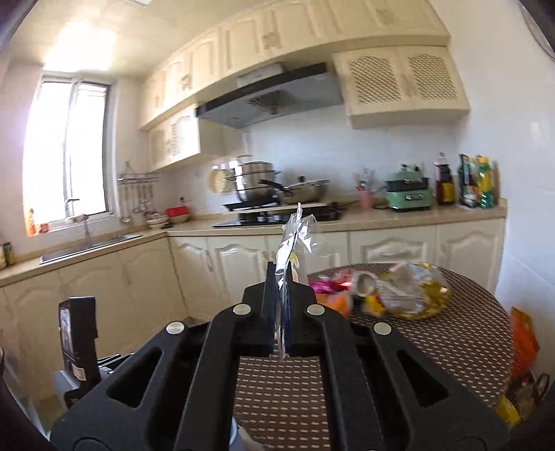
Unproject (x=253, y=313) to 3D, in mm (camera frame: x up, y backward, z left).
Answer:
(-40, -80, 10)

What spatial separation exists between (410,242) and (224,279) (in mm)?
1064

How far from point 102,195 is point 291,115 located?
5.981ft

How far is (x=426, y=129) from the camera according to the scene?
3.710ft

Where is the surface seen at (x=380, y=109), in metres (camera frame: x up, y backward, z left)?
(0.573, -0.990, -0.558)

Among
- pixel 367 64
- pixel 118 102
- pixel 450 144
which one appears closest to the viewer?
pixel 367 64

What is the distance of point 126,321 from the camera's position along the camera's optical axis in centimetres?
99.3

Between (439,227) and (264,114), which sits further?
(264,114)

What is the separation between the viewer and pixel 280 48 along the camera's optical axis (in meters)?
1.029

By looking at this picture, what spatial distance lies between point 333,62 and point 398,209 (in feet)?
3.303

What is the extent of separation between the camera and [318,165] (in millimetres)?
1493

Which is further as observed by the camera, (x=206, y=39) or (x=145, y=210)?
(x=145, y=210)

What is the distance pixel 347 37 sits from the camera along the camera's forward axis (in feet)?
2.814

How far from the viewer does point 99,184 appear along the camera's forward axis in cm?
144.1

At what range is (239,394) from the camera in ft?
0.683

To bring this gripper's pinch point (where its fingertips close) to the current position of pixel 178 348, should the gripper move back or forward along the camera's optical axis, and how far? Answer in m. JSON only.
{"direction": "back", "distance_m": 0.074}

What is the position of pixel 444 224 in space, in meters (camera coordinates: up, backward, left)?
(-0.050, -0.726, -0.720)

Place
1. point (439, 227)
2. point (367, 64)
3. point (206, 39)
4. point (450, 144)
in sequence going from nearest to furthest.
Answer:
point (439, 227) → point (367, 64) → point (450, 144) → point (206, 39)

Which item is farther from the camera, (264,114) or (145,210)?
(145,210)

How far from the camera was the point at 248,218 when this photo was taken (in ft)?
4.560

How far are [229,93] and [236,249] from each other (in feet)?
3.081

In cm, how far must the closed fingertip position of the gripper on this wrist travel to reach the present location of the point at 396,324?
32.0

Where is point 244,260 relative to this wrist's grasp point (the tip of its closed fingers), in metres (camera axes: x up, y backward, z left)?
(-0.227, -1.045, 0.196)

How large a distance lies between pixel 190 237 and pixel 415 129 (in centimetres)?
169.4

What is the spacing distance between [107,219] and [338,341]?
2.026 meters

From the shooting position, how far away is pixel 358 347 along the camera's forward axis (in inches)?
2.51

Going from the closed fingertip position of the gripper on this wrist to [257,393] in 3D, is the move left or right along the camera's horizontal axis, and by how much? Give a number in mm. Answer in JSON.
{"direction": "left", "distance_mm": 30}
